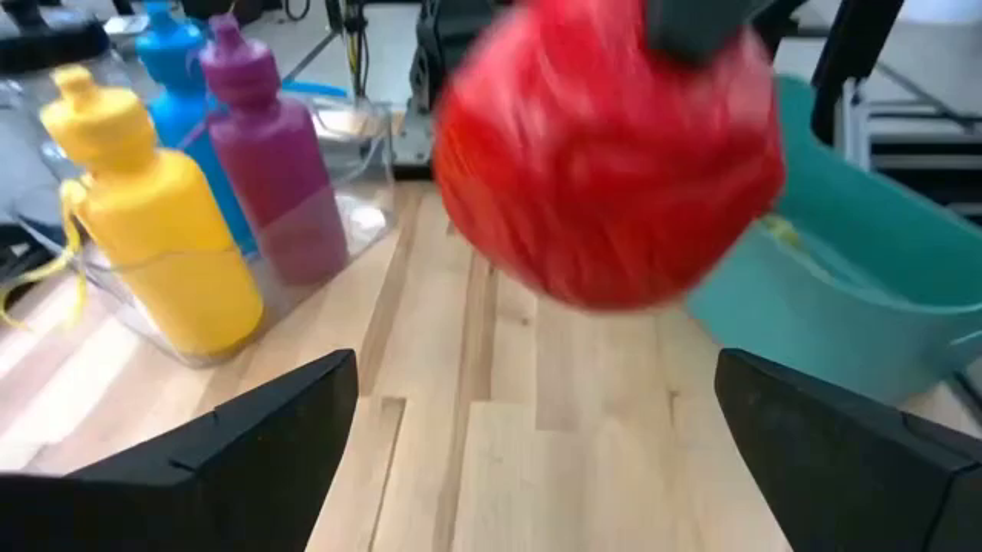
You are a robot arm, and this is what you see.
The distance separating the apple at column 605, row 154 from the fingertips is 47 millimetres.
